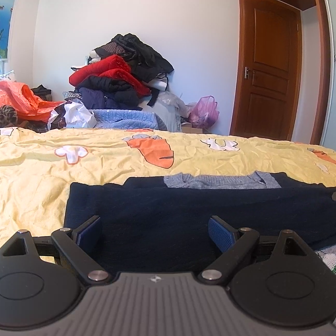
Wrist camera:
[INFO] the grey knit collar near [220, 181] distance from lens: 30.2 cm
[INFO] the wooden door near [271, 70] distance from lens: 195.2 cm
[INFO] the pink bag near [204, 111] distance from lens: 189.0 cm
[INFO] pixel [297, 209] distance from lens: 21.0 cm
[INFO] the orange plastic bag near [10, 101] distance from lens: 54.1 cm
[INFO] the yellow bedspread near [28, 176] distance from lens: 24.3 cm
